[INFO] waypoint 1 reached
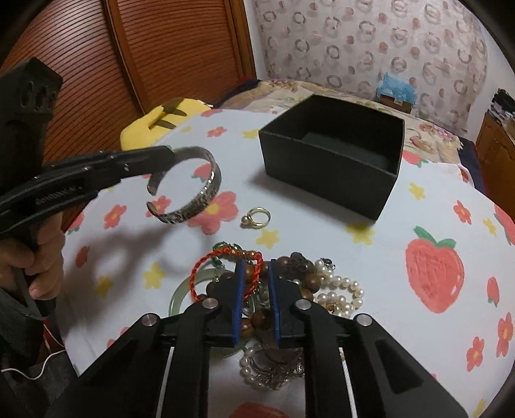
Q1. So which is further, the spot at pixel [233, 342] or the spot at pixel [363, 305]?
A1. The farther one is the spot at pixel [363, 305].

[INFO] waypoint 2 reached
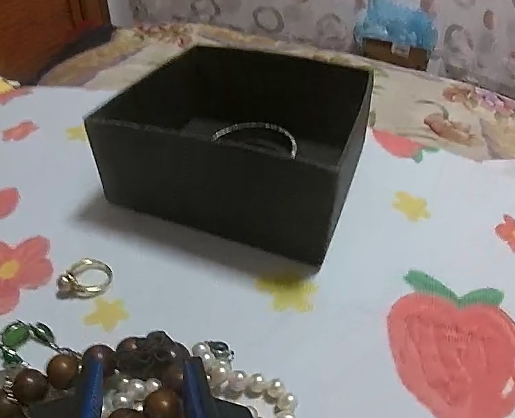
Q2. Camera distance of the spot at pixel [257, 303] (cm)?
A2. 18.1 cm, roughly.

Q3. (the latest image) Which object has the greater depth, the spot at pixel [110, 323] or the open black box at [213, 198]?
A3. The open black box at [213, 198] sits farther back.

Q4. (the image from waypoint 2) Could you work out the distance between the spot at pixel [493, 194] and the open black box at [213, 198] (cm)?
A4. The distance is about 20.0 cm.

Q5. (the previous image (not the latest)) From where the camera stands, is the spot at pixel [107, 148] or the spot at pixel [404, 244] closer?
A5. The spot at pixel [404, 244] is the nearer one.

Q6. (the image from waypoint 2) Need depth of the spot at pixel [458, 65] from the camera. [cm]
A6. 179.2 cm from the camera.

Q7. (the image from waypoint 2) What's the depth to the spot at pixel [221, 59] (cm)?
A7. The depth is 28.1 cm.

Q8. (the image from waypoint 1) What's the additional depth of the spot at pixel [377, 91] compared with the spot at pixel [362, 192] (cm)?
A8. Something like 113.5 cm.

